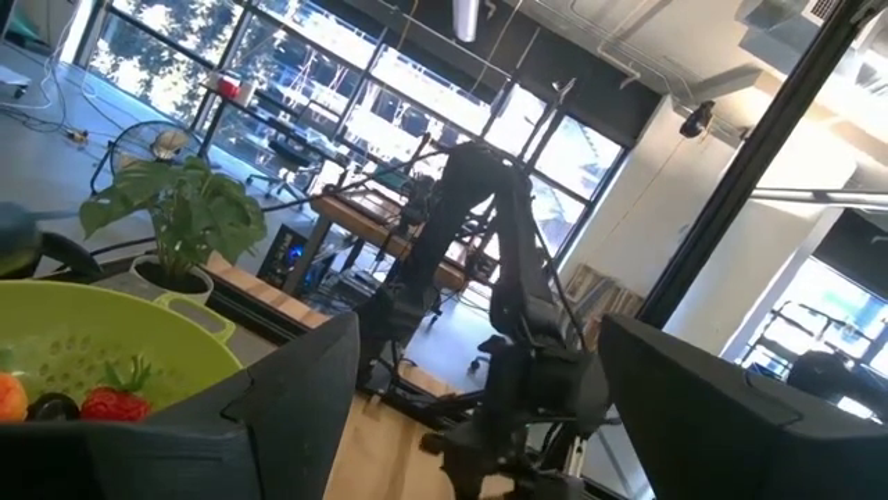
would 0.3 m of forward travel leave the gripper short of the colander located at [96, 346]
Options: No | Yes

No

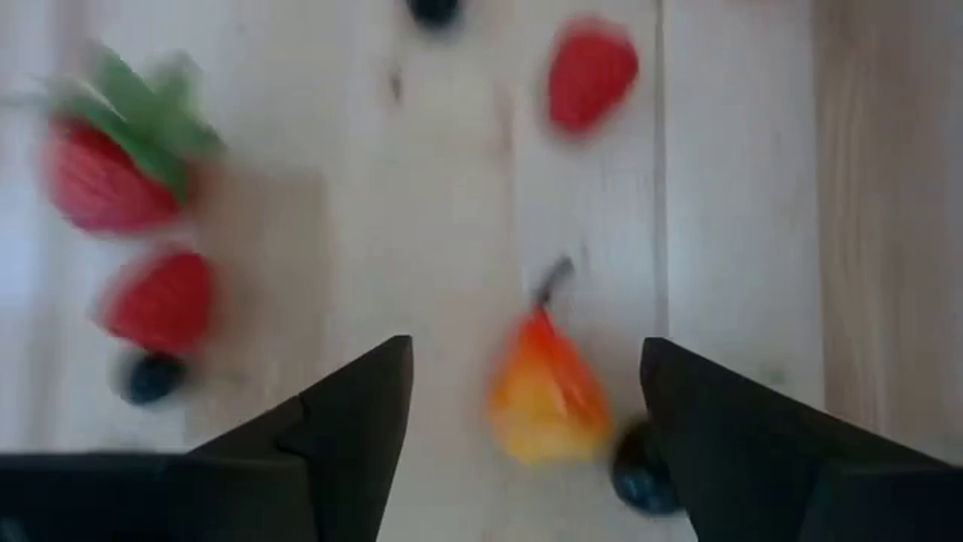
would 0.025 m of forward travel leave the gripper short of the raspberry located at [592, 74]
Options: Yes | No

Yes

